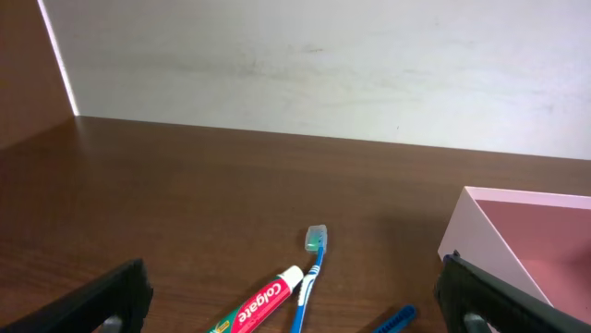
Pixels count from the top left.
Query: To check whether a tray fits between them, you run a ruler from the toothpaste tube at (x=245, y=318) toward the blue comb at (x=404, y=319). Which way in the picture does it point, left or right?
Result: Right
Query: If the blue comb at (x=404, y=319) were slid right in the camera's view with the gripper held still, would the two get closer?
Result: No
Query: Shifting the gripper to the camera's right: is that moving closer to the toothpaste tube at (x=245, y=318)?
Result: No
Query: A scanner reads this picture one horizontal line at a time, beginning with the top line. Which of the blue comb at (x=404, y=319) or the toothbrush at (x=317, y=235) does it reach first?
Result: The toothbrush
